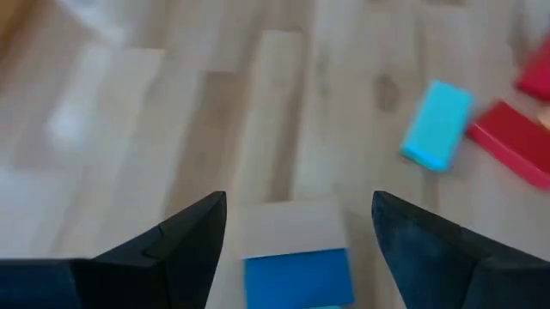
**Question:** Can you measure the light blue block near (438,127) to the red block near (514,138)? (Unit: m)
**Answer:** I'd say 0.048 m.

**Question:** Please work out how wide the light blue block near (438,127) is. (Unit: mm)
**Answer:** Approximately 32 mm.

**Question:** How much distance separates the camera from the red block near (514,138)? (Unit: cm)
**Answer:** It's 18.2 cm away.

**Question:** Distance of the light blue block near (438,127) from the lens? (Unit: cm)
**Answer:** 18.8 cm from the camera.

